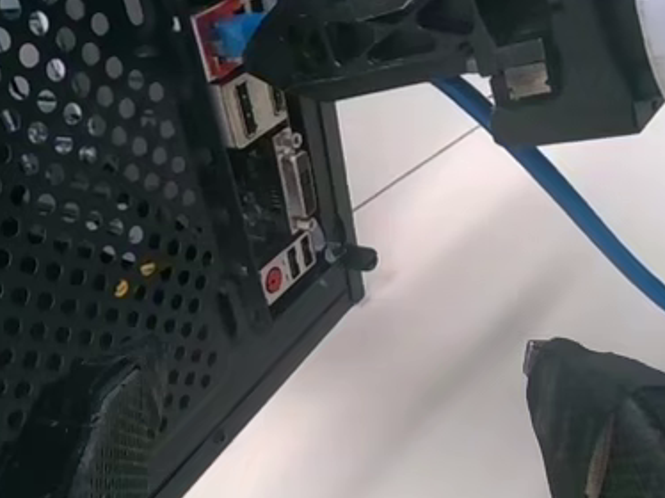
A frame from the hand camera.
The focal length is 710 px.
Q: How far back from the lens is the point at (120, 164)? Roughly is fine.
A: 18 centimetres
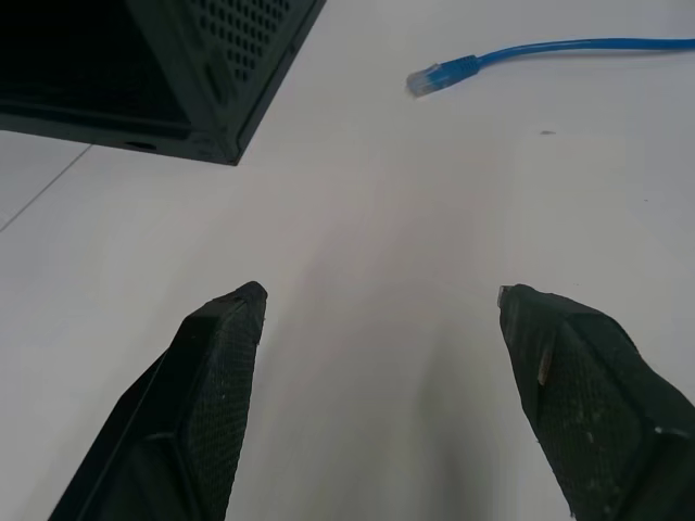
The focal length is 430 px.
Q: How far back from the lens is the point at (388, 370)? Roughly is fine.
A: 15 centimetres
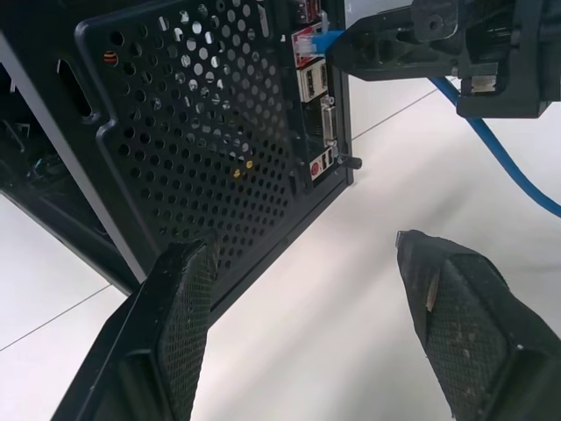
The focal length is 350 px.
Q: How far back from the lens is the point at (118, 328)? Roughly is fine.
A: 6 centimetres
